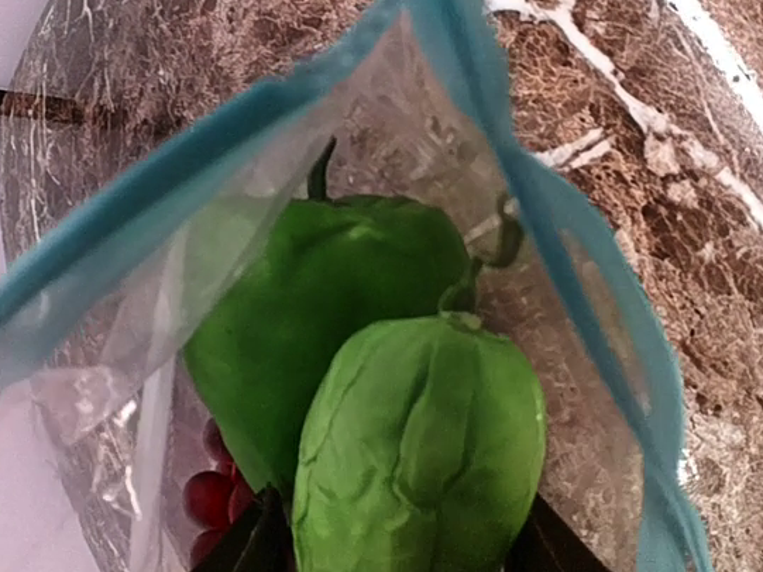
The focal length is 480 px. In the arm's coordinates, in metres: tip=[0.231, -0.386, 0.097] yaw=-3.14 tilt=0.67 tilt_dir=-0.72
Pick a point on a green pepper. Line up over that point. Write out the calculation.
Green pepper: at (422, 448)
Where the gripper would land: (396, 508)
Gap right in the image: about 0.016 m
Gap up in the image: about 0.025 m
Image right, in the arm's axes = (cos(yaw), sin(yaw)) = (cos(-3.14), sin(-3.14)) = (-1.000, -0.002)
Image up, in the arm's axes = (-sin(yaw), cos(yaw)) = (0.002, -1.000)
Move = gap right * image right + gap up * image up = 0.016 * (-1.000, -0.002) + 0.025 * (0.002, -1.000) = (-0.016, -0.025) m
Goal = tip + move = (0.231, -0.386) + (-0.016, -0.025) = (0.215, -0.411) m
Distance to move = sqrt((-0.016)^2 + (-0.025)^2) = 0.030 m
Lined up already (within 0.02 m)? 0.030 >= 0.02, so no
